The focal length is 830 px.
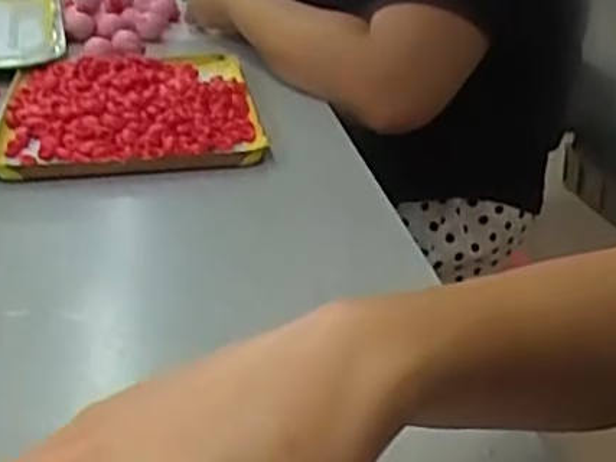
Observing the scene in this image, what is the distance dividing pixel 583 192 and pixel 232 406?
2204mm

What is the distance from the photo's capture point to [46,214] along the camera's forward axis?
57.7 cm

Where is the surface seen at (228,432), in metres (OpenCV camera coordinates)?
(-0.020, 0.050, 0.206)

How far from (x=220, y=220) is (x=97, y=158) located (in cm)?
9.6

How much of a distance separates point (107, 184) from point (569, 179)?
1845mm

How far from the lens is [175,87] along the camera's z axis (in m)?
0.67

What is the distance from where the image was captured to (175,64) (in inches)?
30.12

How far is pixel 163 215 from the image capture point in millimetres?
591

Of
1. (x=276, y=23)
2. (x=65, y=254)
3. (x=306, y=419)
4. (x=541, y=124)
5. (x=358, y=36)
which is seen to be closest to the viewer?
(x=306, y=419)

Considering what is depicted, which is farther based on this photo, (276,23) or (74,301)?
(276,23)

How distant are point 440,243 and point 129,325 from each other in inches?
15.49

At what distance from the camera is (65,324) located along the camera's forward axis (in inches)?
23.48

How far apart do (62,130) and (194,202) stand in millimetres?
114

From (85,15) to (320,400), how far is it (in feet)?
2.34

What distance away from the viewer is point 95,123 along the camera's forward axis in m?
0.61

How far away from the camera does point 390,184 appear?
2.841ft

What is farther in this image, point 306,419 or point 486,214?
point 486,214

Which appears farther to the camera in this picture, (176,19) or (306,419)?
(176,19)

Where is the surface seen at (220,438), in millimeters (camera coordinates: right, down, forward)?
(-22, 51, 205)

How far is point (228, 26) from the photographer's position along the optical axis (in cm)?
82.0

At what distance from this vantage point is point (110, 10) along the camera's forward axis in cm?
85.6

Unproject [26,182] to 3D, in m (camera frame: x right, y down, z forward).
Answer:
(-0.191, -0.033, 0.566)

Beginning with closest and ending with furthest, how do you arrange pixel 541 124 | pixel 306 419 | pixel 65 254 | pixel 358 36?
pixel 306 419 < pixel 65 254 < pixel 358 36 < pixel 541 124
